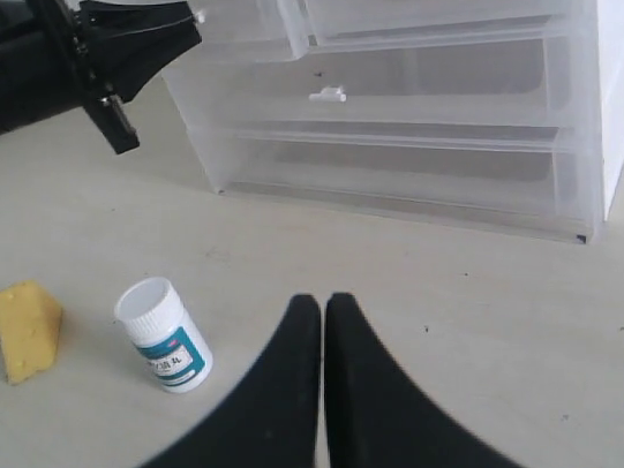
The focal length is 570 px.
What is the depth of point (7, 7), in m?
0.331
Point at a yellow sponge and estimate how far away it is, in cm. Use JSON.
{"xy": [27, 329], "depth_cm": 43.3}
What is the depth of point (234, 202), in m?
0.552
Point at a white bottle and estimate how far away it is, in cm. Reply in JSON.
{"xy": [164, 336], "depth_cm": 34.2}
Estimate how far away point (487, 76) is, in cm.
35.6
